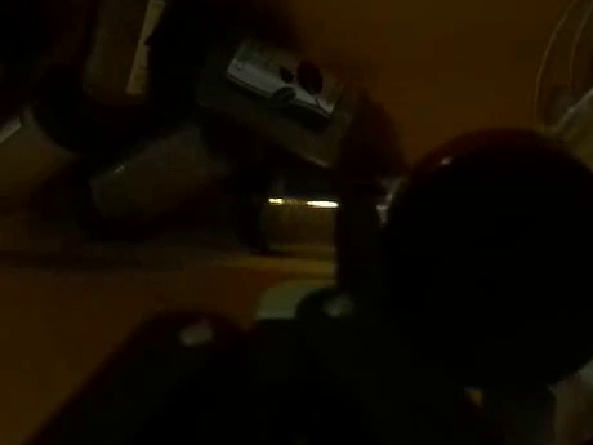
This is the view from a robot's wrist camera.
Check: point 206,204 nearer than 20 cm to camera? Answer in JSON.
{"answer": false}

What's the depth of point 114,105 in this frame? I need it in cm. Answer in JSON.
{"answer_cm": 46}

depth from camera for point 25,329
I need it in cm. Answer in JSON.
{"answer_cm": 47}

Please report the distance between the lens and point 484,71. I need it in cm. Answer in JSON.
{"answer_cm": 44}

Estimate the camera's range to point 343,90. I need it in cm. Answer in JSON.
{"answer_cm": 44}

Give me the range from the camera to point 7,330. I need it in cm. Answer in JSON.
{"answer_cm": 47}

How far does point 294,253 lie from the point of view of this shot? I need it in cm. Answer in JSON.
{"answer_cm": 48}

